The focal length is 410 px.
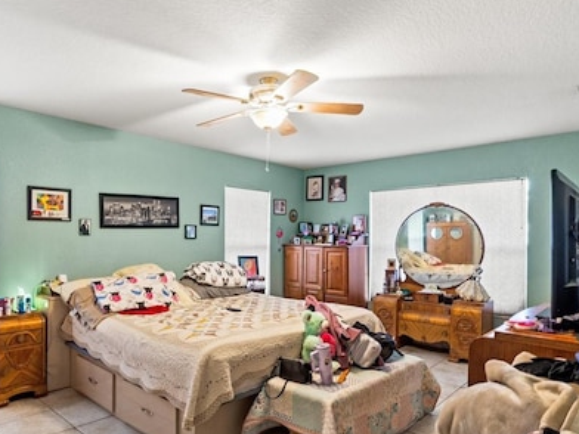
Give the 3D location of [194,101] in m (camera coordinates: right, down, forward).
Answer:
(-0.81, -0.95, 3.36)

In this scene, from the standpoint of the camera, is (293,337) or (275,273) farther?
(275,273)

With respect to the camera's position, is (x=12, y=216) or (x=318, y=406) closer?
(x=318, y=406)

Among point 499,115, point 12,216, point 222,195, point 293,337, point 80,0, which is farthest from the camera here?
point 222,195

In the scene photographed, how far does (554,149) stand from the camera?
15.4 ft

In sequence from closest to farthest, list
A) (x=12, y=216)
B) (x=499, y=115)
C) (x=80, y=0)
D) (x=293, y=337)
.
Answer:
1. (x=80, y=0)
2. (x=293, y=337)
3. (x=12, y=216)
4. (x=499, y=115)

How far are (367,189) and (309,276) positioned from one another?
1496 millimetres

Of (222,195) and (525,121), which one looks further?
(222,195)

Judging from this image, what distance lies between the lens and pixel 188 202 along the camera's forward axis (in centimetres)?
489

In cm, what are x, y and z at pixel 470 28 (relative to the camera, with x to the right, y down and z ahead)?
(94, -99, 239)

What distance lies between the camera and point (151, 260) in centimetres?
443

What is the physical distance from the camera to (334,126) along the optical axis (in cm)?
417

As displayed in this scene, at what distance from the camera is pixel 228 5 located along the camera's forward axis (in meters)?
2.05

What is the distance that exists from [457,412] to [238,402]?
1.86 m

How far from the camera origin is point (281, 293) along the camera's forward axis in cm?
621

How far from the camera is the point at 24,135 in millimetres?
3484

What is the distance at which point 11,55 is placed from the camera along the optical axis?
2.44m

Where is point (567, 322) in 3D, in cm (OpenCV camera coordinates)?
(141, 56, 225)

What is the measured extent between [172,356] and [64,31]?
2.00 m

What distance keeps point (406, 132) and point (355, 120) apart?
748 mm

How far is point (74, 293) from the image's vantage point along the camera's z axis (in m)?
3.29

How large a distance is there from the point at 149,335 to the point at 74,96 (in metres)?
2.03

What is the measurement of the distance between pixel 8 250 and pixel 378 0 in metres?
3.44
